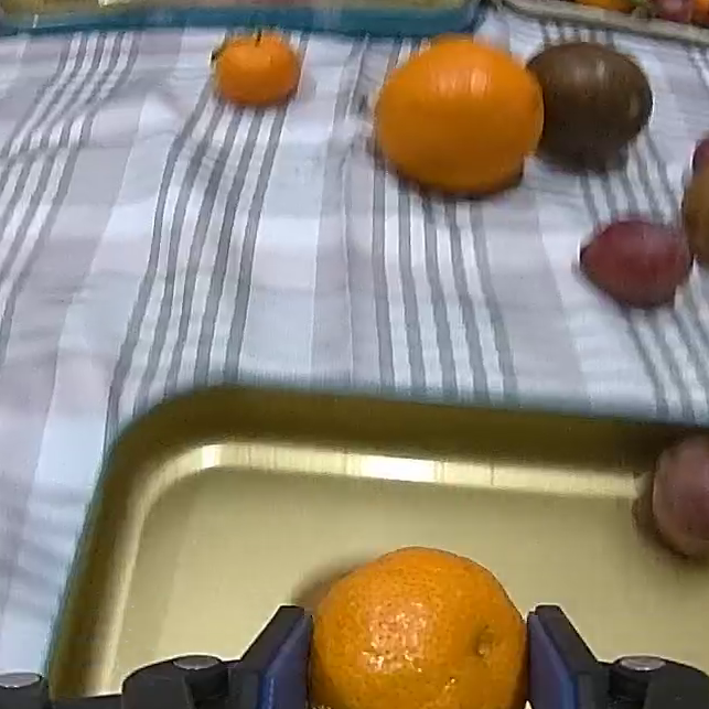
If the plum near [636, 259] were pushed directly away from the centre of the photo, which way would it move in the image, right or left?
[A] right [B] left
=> [A] right
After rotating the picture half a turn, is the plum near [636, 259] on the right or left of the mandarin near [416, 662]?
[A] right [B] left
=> [B] left
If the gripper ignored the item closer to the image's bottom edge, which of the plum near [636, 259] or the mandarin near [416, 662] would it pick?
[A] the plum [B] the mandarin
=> [A] the plum
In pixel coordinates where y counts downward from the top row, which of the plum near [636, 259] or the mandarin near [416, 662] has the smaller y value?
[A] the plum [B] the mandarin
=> [A] the plum
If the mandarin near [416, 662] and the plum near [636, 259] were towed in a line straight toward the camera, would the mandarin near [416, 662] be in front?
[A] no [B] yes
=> [B] yes
